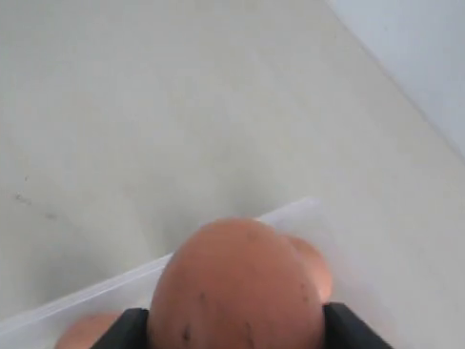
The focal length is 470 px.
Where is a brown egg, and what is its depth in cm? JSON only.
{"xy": [234, 326], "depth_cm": 8.7}
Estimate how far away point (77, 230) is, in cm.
33.6
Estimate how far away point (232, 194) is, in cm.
37.1
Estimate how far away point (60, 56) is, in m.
0.40
